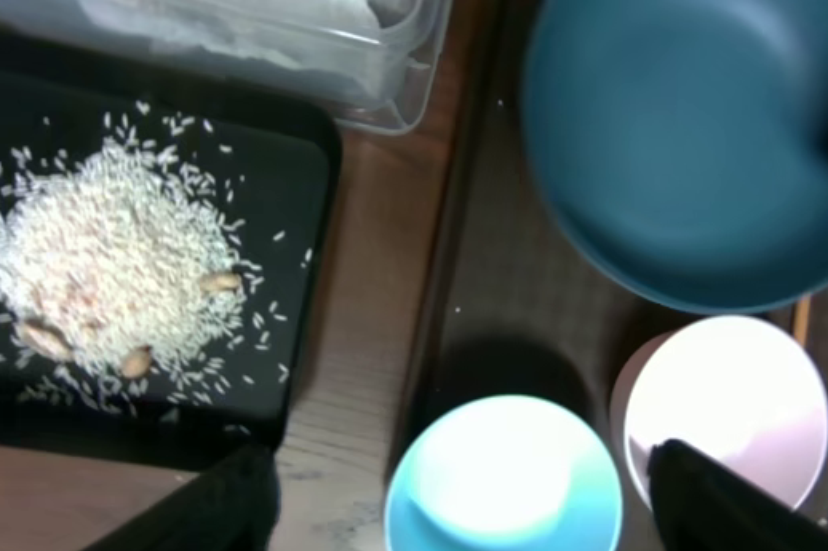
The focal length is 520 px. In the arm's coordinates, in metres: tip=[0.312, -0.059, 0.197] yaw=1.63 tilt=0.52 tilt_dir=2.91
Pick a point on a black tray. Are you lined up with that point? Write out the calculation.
Black tray: at (42, 79)
Where the gripper would land: (397, 358)
Offset right in the image: about -0.190 m
Offset up in the image: about 0.146 m
Image right, in the arm's axes = (cos(yaw), sin(yaw)) = (cos(1.63), sin(1.63)) = (-0.059, 0.998)
Image up, in the arm's axes = (-sin(yaw), cos(yaw)) = (-0.998, -0.059)
Move = offset right * image right + offset up * image up = -0.190 * (-0.059, 0.998) + 0.146 * (-0.998, -0.059) = (-0.134, -0.198) m
Target = tip + move = (0.312, -0.059) + (-0.134, -0.198) = (0.178, -0.257) m
Distance to move = sqrt((-0.134)^2 + (-0.198)^2) = 0.239 m
Lined up (within 0.02 m)? 0.239 >= 0.02, so no
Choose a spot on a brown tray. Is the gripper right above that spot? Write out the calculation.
Brown tray: at (536, 326)
Where the gripper would land: (397, 358)
Offset right in the image: about 0.081 m
Offset up in the image: about 0.019 m
Image right, in the arm's axes = (cos(yaw), sin(yaw)) = (cos(1.63), sin(1.63)) = (-0.059, 0.998)
Image up, in the arm's axes = (-sin(yaw), cos(yaw)) = (-0.998, -0.059)
Move = offset right * image right + offset up * image up = 0.081 * (-0.059, 0.998) + 0.019 * (-0.998, -0.059) = (-0.024, 0.080) m
Target = tip + move = (0.312, -0.059) + (-0.024, 0.080) = (0.288, 0.021) m
Distance to move = sqrt((-0.024)^2 + 0.080^2) = 0.084 m
Lined up (within 0.02 m)? 0.084 >= 0.02, so no
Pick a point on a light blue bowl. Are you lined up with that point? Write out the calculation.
Light blue bowl: at (574, 545)
Where the gripper would land: (397, 358)
Offset right in the image: about 0.093 m
Offset up in the image: about -0.097 m
Image right, in the arm's axes = (cos(yaw), sin(yaw)) = (cos(1.63), sin(1.63)) = (-0.059, 0.998)
Image up, in the arm's axes = (-sin(yaw), cos(yaw)) = (-0.998, -0.059)
Move = offset right * image right + offset up * image up = 0.093 * (-0.059, 0.998) + (-0.097) * (-0.998, -0.059) = (0.091, 0.099) m
Target = tip + move = (0.312, -0.059) + (0.091, 0.099) = (0.403, 0.040) m
Distance to move = sqrt(0.091^2 + 0.099^2) = 0.134 m
Lined up (within 0.02 m)? 0.134 >= 0.02, so no
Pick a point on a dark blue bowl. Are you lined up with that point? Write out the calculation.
Dark blue bowl: at (691, 90)
Where the gripper would land: (397, 358)
Offset right in the image: about 0.164 m
Offset up in the image: about 0.159 m
Image right, in the arm's axes = (cos(yaw), sin(yaw)) = (cos(1.63), sin(1.63)) = (-0.059, 0.998)
Image up, in the arm's axes = (-sin(yaw), cos(yaw)) = (-0.998, -0.059)
Move = offset right * image right + offset up * image up = 0.164 * (-0.059, 0.998) + 0.159 * (-0.998, -0.059) = (-0.168, 0.154) m
Target = tip + move = (0.312, -0.059) + (-0.168, 0.154) = (0.144, 0.095) m
Distance to move = sqrt((-0.168)^2 + 0.154^2) = 0.228 m
Lined up (within 0.02 m)? 0.228 >= 0.02, so no
